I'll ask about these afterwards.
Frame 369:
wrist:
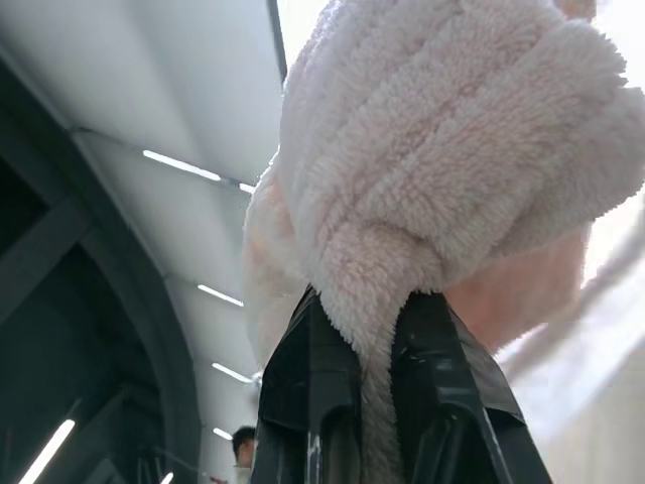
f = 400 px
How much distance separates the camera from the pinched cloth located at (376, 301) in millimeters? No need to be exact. 63 mm
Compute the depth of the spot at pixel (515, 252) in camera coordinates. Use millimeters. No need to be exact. 73 mm
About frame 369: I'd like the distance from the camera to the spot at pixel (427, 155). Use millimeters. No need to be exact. 63 mm
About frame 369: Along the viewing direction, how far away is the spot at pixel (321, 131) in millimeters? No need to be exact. 76 mm
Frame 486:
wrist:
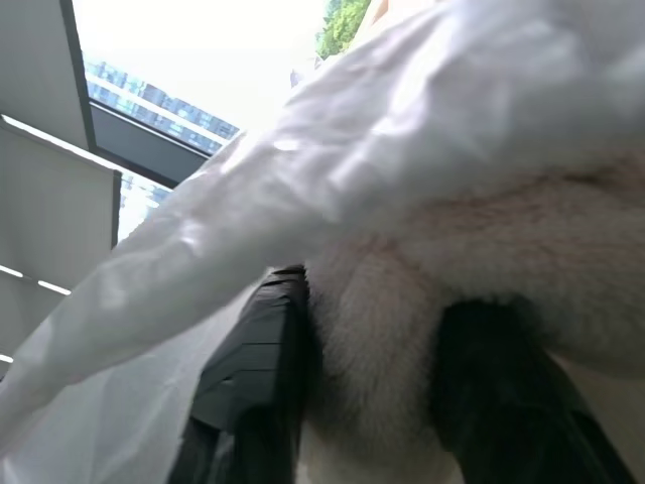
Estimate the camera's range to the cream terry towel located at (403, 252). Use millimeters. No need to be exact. 69 mm
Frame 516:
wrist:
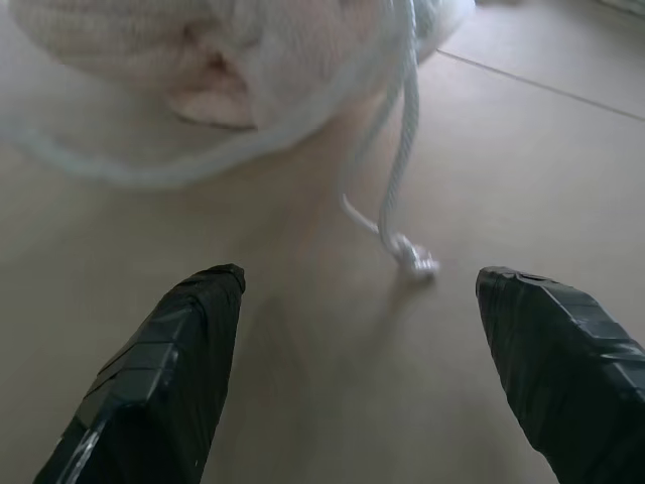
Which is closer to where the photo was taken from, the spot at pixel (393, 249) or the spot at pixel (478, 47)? the spot at pixel (393, 249)
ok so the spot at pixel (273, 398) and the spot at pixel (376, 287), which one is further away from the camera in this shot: the spot at pixel (376, 287)
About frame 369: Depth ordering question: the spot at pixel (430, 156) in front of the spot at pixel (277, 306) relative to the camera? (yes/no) yes
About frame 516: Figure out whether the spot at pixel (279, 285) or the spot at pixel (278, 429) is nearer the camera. the spot at pixel (278, 429)
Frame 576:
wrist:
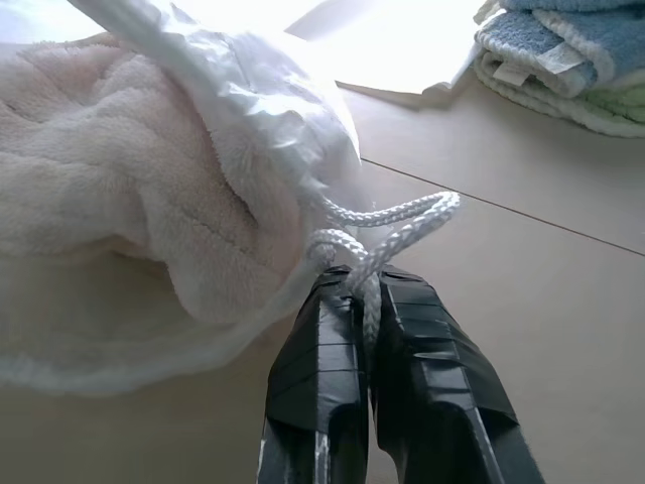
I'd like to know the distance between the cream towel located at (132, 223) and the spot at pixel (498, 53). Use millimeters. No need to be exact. 273 mm
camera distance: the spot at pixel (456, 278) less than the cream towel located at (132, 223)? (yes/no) no
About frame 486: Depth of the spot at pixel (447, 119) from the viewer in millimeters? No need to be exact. 71 mm
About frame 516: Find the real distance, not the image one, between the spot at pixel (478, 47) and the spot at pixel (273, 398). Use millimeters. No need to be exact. 206 mm
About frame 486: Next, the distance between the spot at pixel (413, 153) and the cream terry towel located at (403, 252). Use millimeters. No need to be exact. 18 mm
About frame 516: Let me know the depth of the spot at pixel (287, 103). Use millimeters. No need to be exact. 117 mm
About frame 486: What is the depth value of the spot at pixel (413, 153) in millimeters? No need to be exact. 70 mm
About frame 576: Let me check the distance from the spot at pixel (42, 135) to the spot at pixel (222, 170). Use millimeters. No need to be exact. 50 mm
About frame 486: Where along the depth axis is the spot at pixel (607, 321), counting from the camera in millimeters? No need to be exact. 64 mm
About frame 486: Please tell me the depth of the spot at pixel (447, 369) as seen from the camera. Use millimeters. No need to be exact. 65 mm
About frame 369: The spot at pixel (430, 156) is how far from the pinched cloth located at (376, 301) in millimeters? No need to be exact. 24 mm
